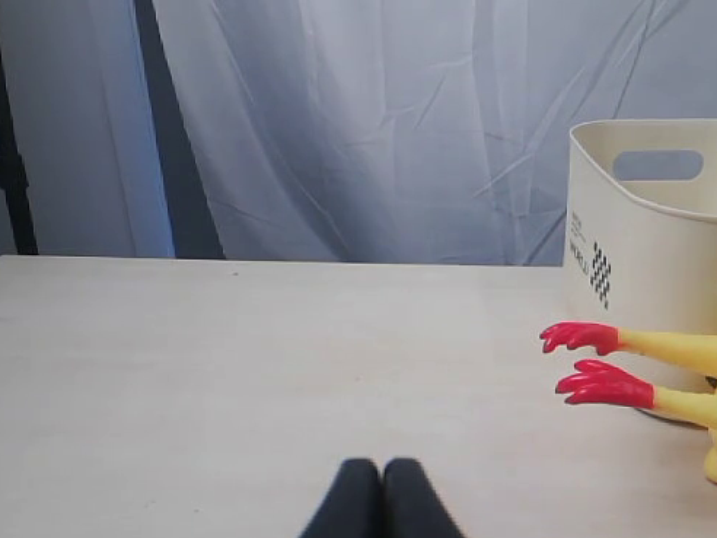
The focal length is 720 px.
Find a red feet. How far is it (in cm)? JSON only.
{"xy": [599, 336], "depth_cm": 39.1}
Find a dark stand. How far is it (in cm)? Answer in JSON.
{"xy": [6, 166], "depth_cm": 77.0}
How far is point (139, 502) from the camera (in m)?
0.405
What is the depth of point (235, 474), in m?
0.426
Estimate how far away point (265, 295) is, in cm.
64.0
